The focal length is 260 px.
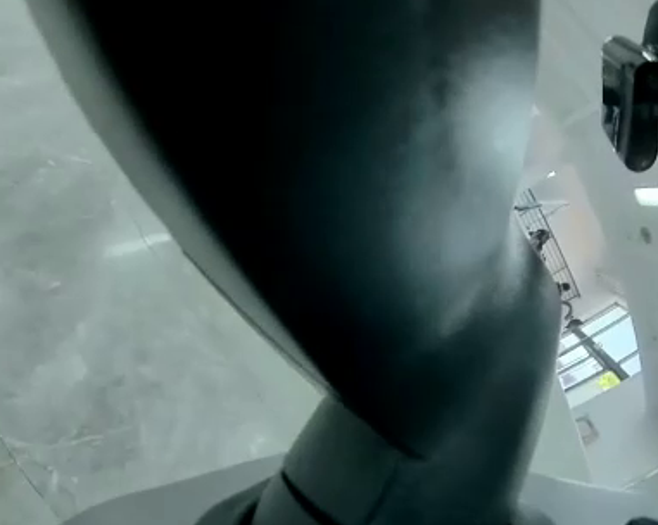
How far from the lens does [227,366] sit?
0.500 metres

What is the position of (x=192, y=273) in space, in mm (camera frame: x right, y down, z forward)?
(-316, 17, 591)

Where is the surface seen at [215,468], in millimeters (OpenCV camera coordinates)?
(-206, 329, 341)

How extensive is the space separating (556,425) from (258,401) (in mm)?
896

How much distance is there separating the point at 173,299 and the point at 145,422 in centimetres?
25.0

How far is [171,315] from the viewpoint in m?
0.485

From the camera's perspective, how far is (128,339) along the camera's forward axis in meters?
0.391

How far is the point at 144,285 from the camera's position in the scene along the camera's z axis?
47.8 cm

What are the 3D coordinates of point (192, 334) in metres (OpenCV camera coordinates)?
(-0.277, 0.133, 0.493)

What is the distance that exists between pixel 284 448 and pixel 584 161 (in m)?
4.872

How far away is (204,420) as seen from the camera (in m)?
0.392

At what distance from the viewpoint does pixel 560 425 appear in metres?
0.521

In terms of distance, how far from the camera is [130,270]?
474 millimetres

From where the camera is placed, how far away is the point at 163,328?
1.486 ft

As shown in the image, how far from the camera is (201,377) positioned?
0.444 metres

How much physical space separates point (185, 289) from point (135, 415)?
0.930ft

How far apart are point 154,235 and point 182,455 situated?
1.523 feet

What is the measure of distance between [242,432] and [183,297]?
0.988 ft
